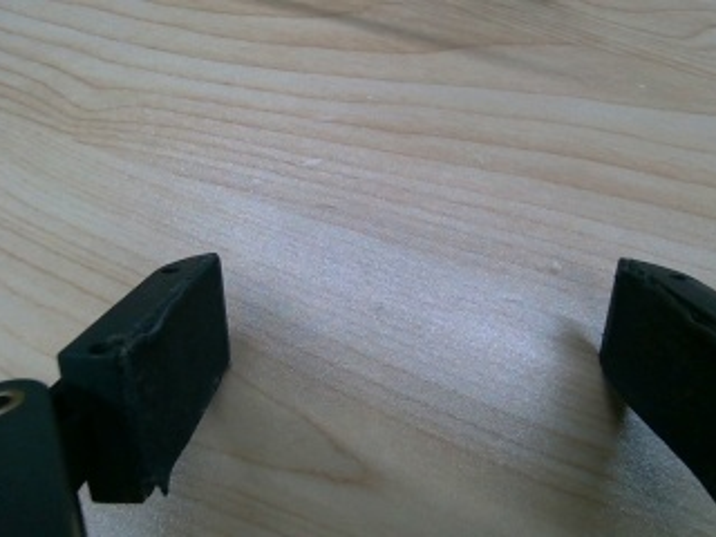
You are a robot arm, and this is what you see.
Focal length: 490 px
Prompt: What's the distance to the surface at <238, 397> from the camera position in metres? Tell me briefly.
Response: Maybe 0.099m.

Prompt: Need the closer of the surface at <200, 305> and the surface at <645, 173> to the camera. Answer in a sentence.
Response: The surface at <200, 305> is closer.

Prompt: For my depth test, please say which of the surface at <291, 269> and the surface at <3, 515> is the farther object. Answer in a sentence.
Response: The surface at <291, 269>, it's more distant.

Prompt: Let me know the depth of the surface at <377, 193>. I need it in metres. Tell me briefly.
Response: Somewhere near 0.121m.

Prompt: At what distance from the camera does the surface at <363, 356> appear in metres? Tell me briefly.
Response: Roughly 0.102m from the viewpoint.

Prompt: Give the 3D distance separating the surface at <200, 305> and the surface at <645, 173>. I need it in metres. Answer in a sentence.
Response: That's roughly 0.112m.

